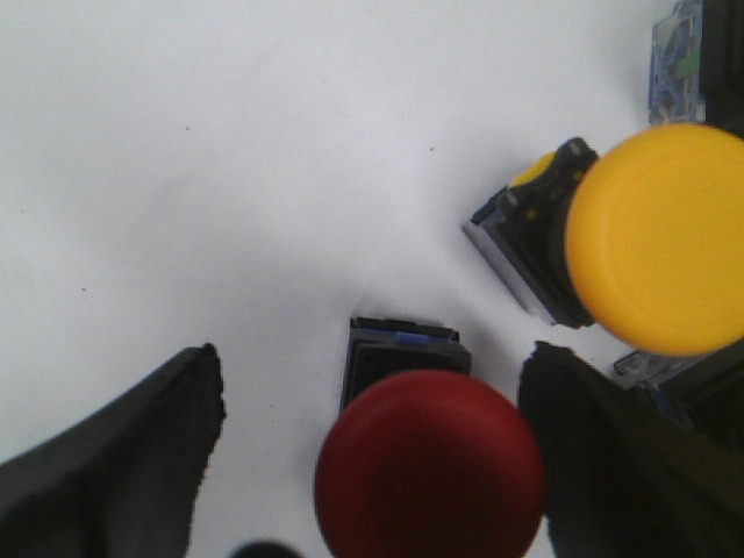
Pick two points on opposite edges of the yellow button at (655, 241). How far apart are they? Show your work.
Actual span ≈ 3.7 cm
Opposite edges: (655, 128), (655, 351)
Span in pixels = 351 - 128 = 223 px
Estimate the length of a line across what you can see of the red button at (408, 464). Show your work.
Actual span ≈ 3.8 cm
Opposite edges: (317, 464), (542, 464)
Span in pixels = 542 - 317 = 225 px
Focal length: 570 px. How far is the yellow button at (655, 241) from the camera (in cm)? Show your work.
Distance from the camera = focal length * actual span / span in pixels = 570 * 3.7 / 223 = 9.5 cm
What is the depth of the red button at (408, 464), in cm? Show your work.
Distance from the camera = focal length * actual span / span in pixels = 570 * 3.8 / 225 = 9.6 cm
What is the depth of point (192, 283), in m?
0.16
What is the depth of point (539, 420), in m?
0.11
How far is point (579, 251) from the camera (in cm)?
9.5
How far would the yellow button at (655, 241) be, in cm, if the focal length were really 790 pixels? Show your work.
Distance from the camera = focal length * actual span / span in pixels = 790 * 3.7 / 223 = 13.1 cm
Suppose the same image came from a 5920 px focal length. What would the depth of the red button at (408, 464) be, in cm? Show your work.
Distance from the camera = focal length * actual span / span in pixels = 5920 * 3.8 / 225 = 100.0 cm
